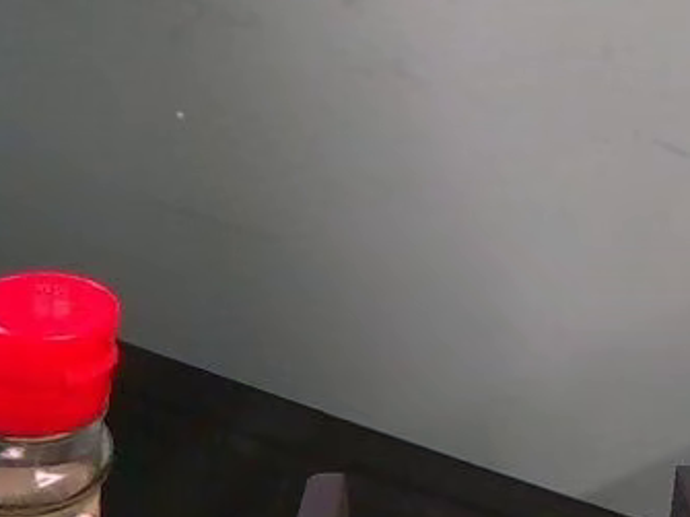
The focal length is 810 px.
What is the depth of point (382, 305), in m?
0.740
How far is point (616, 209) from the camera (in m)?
0.675
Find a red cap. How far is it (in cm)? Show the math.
Location: (40, 328)
Edges: (34, 435), (45, 272)
Size in pixels = sqrt((45 - 34)^2 + (435 - 272)^2) = 163 px
Actual size ≈ 3.4 cm
Distance = focal length * actual size / size in pixels = 810 * 3.4 / 163 = 16.9 cm
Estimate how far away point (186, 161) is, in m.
0.736
